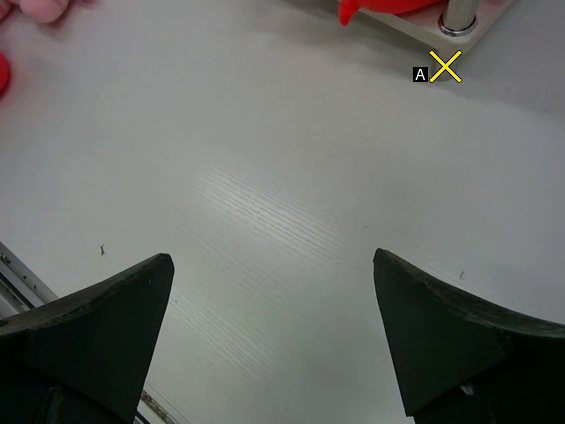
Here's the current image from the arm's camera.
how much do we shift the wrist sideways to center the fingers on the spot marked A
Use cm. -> 16.2 centimeters right
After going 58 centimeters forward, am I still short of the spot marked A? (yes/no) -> no
